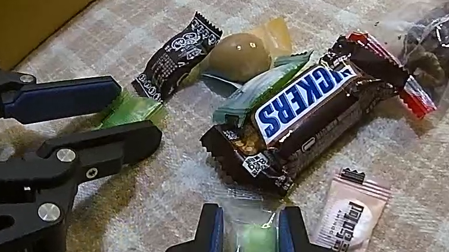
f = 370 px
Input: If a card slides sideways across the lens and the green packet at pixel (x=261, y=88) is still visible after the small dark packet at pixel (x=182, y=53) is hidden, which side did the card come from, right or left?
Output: left
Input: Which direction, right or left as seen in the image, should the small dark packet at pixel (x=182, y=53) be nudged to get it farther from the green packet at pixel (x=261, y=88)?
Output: left
